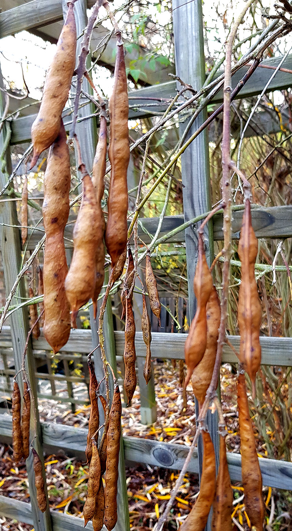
Which is nearest the camera out of the spot at pixel [195, 175] and the spot at pixel [61, 309]?
spot at pixel [61, 309]
Please compare the vertical fence post at [111, 349] and the gray weathered wood at [195, 160] and say which is nearer to the camera.
gray weathered wood
Could you estimate how far the spot at pixel [192, 243] is from the camera in centimeters?
89.2
